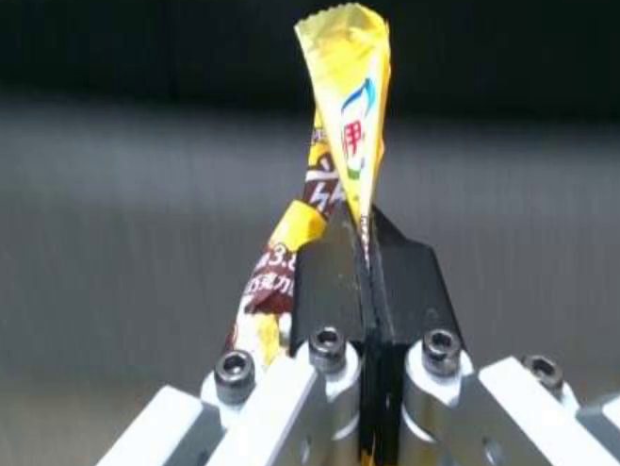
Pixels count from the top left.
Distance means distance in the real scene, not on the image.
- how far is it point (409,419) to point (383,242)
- 3.4cm
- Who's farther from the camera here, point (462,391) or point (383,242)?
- Point (383,242)
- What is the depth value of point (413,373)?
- 8.5cm
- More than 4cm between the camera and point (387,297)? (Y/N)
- Y
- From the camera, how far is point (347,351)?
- 8.9cm
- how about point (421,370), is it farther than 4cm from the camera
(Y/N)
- Y
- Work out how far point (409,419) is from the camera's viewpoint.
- 9.0cm
